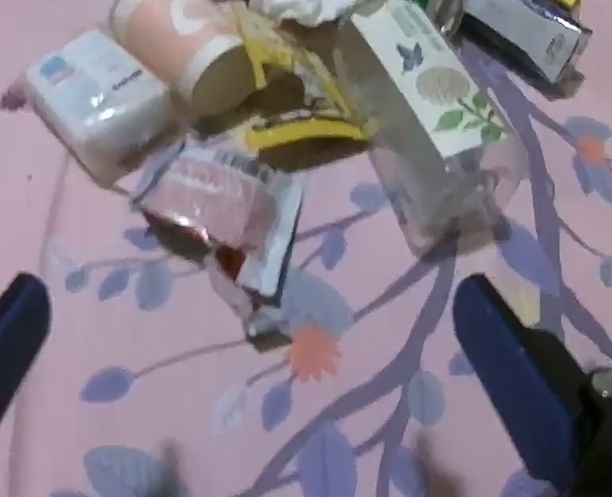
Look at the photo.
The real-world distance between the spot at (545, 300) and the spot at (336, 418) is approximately 0.125 metres.
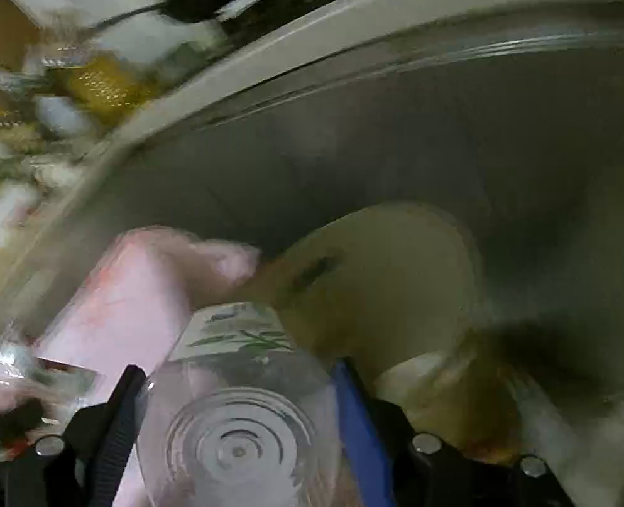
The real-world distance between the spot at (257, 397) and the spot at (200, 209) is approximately 0.902 metres.
